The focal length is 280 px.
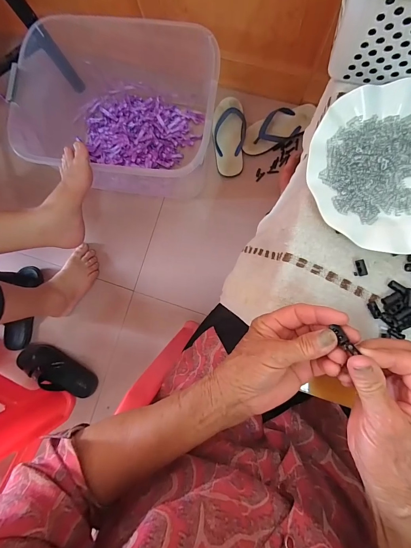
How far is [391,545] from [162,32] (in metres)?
1.058

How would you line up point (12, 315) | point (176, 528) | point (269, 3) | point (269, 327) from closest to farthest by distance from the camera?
point (176, 528), point (269, 327), point (269, 3), point (12, 315)

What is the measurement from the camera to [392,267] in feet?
1.012

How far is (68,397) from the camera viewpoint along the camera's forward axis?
834 mm

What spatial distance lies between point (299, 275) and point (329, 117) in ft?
0.579

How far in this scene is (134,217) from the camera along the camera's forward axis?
2.761 feet

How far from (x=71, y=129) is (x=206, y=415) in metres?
1.008

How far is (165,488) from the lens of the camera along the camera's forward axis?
0.298m

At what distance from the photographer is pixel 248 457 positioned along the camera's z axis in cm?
31.3

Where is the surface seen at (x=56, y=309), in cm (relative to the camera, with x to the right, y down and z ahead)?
(-43.7, 10.4, 80.9)

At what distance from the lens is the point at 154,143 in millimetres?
816

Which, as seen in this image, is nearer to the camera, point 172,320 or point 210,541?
point 210,541

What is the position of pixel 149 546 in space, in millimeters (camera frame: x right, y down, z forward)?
(-35, 173, 175)

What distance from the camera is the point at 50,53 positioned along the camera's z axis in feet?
2.421

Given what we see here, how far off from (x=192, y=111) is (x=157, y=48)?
183 millimetres

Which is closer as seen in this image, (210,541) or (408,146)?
(210,541)

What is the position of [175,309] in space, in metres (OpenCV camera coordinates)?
(-0.095, 0.111, 0.864)

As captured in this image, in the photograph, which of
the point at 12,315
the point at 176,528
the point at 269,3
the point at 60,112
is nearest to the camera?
the point at 176,528

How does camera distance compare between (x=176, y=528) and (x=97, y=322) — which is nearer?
(x=176, y=528)

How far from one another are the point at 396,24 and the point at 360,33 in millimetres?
30

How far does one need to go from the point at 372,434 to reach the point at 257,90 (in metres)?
0.900

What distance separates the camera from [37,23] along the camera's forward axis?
2.110ft

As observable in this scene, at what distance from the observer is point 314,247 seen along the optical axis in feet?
1.043
